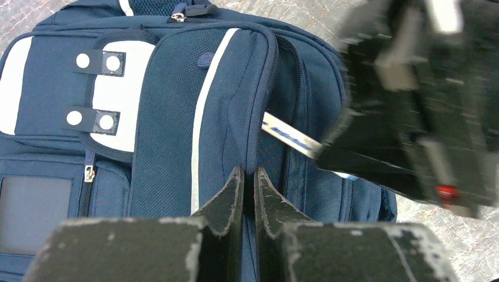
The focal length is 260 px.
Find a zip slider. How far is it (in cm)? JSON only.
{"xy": [89, 177], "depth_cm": 25.2}
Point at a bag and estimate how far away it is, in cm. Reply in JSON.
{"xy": [120, 136], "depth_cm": 25.4}
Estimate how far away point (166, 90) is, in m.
0.211
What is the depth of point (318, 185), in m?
0.205
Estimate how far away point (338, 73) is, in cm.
21.5
